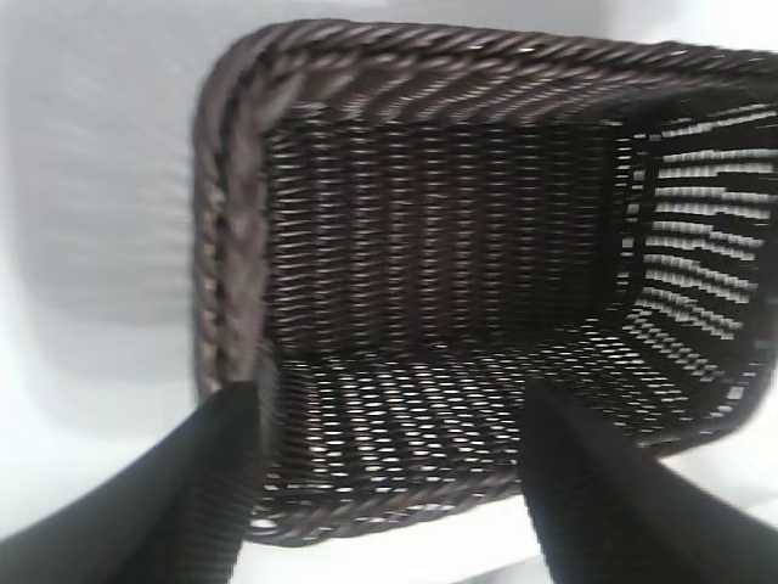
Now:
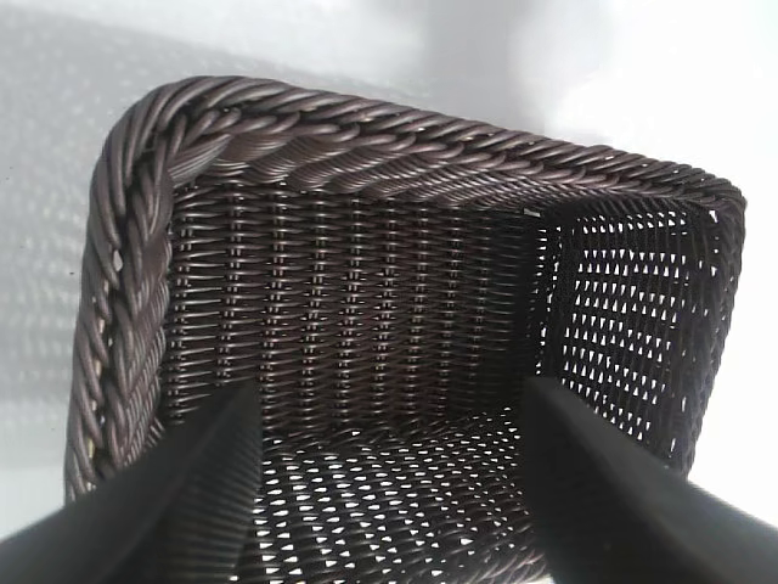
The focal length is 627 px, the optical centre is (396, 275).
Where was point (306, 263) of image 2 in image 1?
[384, 192]
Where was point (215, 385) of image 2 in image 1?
[314, 306]
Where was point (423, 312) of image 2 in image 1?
[500, 230]
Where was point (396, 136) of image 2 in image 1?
[455, 56]
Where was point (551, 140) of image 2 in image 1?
[612, 42]
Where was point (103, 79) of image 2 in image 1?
[189, 36]
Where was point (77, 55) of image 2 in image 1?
[164, 16]
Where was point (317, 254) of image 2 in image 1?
[394, 183]
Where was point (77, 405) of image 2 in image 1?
[200, 320]
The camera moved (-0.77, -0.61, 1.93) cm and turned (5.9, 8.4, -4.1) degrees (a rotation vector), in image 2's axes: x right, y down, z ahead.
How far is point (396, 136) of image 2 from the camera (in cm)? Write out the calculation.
Same point in image 1: (455, 56)
Lens distortion: small
Corrected for the turn = (455, 56) rotated by (-5.9, -8.4, 4.1) degrees = (375, 128)
Shift in x = 375 - 396 = -21 px
Pixels from centre = 375 - 396 = -21 px
Depth = (focal length · move right - pixels from centre · move ahead) / shift = (627 · (-0.77) - (-21) · 1.93) / (-21) = (-482.79 - (-40.53)) / (-21) = -442.26 / (-21) = 21.1 cm
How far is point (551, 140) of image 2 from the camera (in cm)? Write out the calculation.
Same point in image 1: (612, 42)
Lens distortion: small
Corrected for the turn = (612, 42) rotated by (-5.9, -8.4, 4.1) degrees = (521, 132)
Shift in x = 521 - 551 = -30 px
Pixels from centre = 521 - 396 = 125 px
Depth = (focal length · move right - pixels from centre · move ahead) / shift = (627 · (-0.77) - 125 · 1.93) / (-30) = (-482.79 - 241.25) / (-30) = -724.04 / (-30) = 24.1 cm
